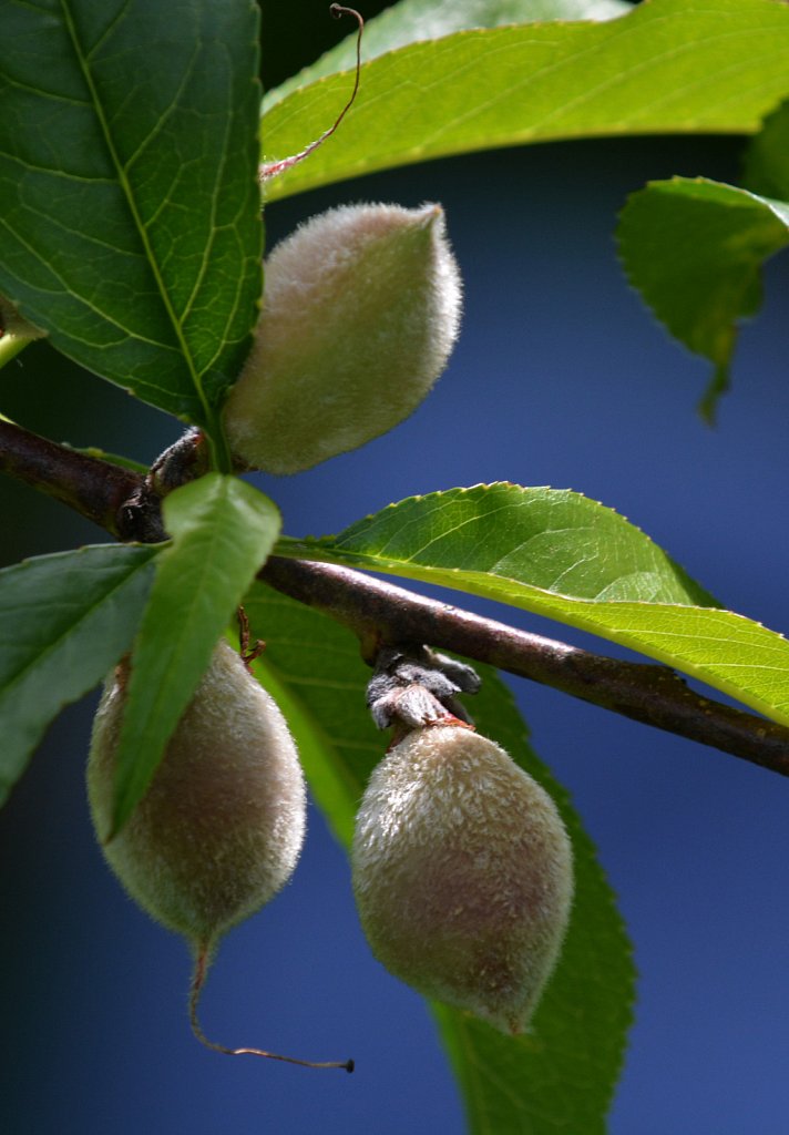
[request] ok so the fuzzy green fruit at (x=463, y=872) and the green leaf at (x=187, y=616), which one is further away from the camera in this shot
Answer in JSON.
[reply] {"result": "fuzzy green fruit"}
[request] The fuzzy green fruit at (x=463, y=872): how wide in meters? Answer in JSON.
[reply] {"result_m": 0.021}
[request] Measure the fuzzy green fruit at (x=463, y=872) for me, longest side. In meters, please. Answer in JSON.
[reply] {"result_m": 0.029}
